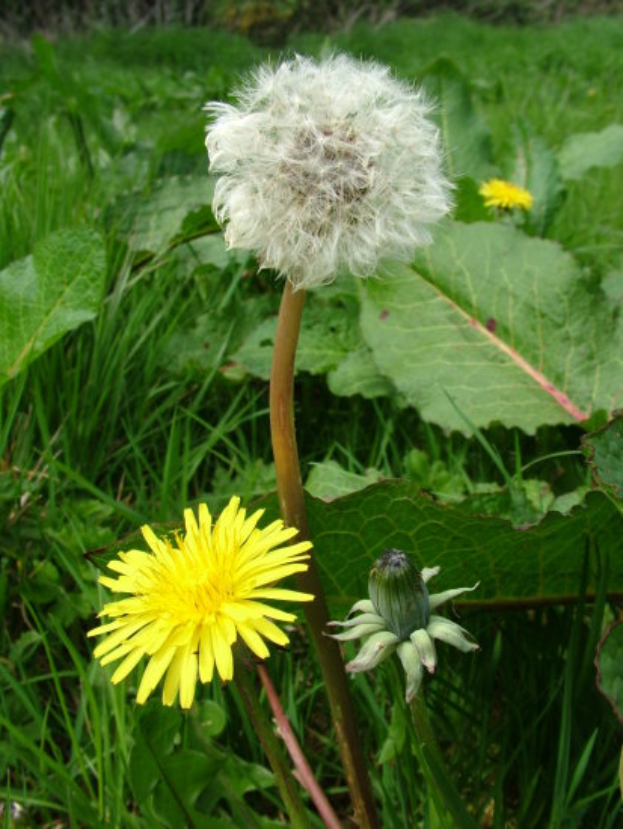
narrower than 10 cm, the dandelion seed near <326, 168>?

Yes

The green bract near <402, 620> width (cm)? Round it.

3

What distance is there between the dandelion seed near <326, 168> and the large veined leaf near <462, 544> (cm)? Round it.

9

